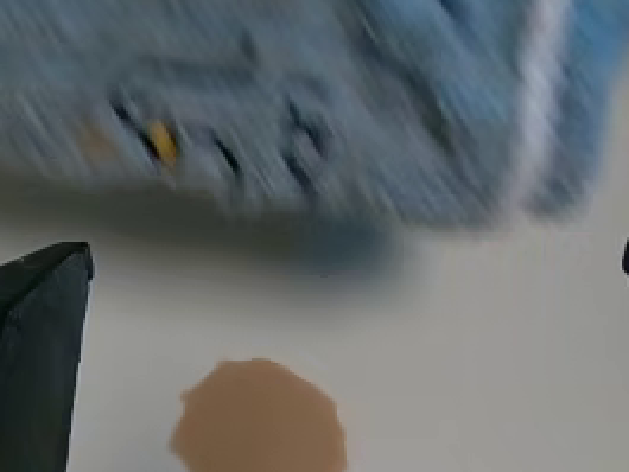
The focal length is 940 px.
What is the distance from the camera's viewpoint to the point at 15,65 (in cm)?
21.1

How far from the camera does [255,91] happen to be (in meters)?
0.22

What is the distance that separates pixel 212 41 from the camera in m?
0.21

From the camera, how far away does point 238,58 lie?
21.6 centimetres

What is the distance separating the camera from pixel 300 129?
0.711ft

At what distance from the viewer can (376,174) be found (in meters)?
0.22

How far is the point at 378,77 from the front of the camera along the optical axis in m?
0.22

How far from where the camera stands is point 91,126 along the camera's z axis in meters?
0.21
